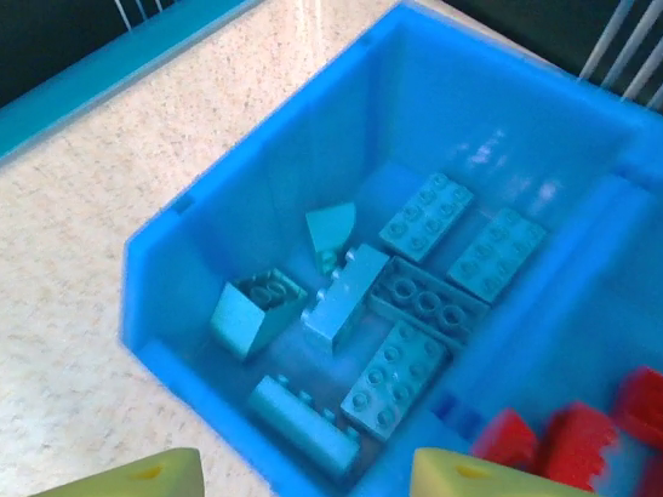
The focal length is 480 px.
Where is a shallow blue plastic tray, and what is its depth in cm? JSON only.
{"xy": [423, 97], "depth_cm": 28.4}
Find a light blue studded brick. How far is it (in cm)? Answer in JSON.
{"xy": [487, 266], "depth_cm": 28.9}
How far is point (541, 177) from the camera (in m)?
0.268
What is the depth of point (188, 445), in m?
0.281
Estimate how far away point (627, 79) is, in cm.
35.3
